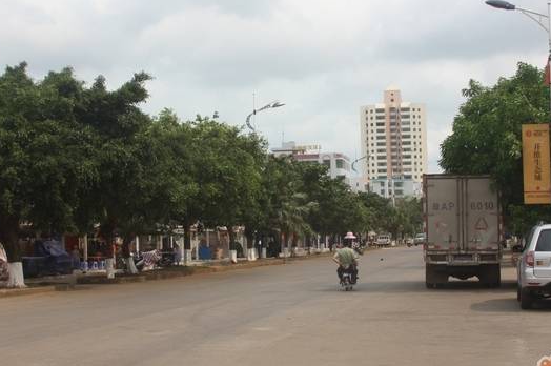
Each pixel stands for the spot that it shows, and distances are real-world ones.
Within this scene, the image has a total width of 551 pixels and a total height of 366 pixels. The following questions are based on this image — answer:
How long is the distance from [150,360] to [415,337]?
4510 mm

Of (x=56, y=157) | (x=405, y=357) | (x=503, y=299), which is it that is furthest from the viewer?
(x=56, y=157)

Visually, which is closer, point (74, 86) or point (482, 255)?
point (482, 255)

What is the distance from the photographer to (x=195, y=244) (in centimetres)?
7319

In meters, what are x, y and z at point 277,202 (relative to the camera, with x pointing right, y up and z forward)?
(0.11, -1.38, 61.20)

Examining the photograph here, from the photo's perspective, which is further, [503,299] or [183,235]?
[183,235]

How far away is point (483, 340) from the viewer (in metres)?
13.3

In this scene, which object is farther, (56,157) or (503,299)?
(56,157)

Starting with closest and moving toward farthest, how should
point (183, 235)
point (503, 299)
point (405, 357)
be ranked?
point (405, 357) < point (503, 299) < point (183, 235)

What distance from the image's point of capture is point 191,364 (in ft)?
37.4

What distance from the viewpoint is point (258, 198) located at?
51597mm

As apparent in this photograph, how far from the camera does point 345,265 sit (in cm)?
2605

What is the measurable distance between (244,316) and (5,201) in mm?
12257

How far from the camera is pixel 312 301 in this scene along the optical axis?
2228cm

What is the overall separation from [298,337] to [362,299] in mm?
8599

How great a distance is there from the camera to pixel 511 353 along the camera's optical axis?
11.7m

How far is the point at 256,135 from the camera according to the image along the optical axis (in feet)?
174

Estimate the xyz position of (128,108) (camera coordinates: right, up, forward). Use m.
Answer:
(-5.23, 2.64, 30.64)

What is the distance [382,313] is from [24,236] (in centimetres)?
2308

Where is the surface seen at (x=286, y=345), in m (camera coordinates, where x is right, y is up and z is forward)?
(0.17, -2.49, 13.24)

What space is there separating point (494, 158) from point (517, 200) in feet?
6.23

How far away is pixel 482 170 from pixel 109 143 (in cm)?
1242

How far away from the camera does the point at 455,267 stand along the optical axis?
86.5ft
